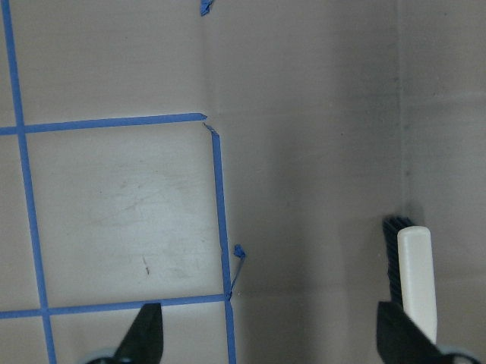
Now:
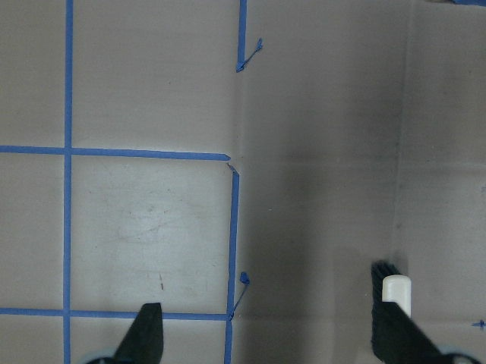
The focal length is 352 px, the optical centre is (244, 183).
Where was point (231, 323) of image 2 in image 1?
[230, 303]
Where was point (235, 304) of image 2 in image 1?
[232, 281]
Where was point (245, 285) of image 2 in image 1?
[241, 259]
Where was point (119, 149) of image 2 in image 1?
[79, 120]
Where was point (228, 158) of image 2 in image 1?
[204, 117]
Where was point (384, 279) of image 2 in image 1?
[399, 233]
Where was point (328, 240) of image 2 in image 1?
[329, 198]
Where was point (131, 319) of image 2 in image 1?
[120, 313]
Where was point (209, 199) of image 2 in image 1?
[189, 166]
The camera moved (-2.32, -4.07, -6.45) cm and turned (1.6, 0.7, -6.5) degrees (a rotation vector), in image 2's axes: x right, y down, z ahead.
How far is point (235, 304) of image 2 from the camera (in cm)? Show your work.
In image 1: (232, 281)
Lens distortion: small
Corrected for the turn = (232, 281) rotated by (-1.6, -0.7, 6.5) degrees = (216, 289)
Parallax in x = 216 - 235 = -19 px
Pixels from centre = 216 - 244 = -28 px
Depth = (focal length × move right - pixels from centre × move ahead) / parallax = (352 × (-2.32) - (-28) × (-6.45)) / (-19) = (-816.64 - 180.6) / (-19) = -997.24 / (-19) = 52.5 cm
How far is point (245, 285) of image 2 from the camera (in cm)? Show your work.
In image 1: (241, 259)
Lens distortion: small
Corrected for the turn = (241, 259) rotated by (-1.6, -0.7, 6.5) degrees = (227, 268)
Parallax in x = 227 - 245 = -18 px
Pixels from centre = 227 - 244 = -17 px
Depth = (focal length × move right - pixels from centre × move ahead) / parallax = (352 × (-2.32) - (-17) × (-6.45)) / (-18) = (-816.64 - 109.65) / (-18) = -926.29 / (-18) = 51.5 cm
